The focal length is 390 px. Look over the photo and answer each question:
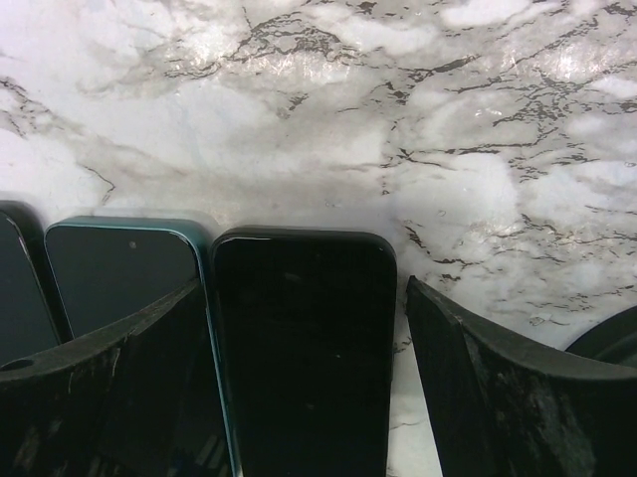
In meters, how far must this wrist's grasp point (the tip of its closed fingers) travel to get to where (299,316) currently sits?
0.01

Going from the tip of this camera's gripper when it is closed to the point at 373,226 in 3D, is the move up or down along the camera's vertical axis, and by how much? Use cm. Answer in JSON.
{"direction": "up", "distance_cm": 2.5}

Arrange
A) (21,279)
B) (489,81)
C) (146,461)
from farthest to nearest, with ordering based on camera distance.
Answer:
(21,279), (489,81), (146,461)

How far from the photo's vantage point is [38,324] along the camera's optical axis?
0.18 meters

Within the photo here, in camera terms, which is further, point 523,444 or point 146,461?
point 146,461

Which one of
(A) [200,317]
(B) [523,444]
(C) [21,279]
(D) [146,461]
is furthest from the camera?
(C) [21,279]

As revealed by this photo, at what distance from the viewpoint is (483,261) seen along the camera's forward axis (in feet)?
0.47

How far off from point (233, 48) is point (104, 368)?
0.11 m

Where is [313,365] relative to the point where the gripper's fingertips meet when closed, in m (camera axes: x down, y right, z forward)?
(0.032, 0.003, 0.013)

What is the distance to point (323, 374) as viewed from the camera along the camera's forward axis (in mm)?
163

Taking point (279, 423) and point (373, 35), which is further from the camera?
point (279, 423)

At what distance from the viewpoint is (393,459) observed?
0.604 feet

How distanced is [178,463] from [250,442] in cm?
4.3

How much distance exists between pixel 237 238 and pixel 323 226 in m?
0.03

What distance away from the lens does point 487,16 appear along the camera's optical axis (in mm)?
116

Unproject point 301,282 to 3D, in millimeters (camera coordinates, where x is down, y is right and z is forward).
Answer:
(16, -8, 147)

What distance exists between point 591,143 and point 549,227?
29mm

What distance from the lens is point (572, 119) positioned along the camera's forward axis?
0.400 ft

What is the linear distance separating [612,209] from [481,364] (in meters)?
0.09

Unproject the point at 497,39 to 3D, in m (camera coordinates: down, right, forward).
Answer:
(-0.061, 0.054, 0.118)

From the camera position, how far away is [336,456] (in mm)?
181

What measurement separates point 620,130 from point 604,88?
14 mm

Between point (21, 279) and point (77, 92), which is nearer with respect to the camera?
point (77, 92)

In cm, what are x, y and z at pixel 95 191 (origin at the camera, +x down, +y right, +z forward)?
(-2.0, -9.3, 15.9)

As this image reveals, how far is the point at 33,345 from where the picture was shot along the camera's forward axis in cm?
18.4

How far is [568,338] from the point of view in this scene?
0.485ft

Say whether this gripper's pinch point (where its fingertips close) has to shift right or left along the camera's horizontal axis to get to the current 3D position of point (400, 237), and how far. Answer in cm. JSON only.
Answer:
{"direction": "right", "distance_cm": 3.5}
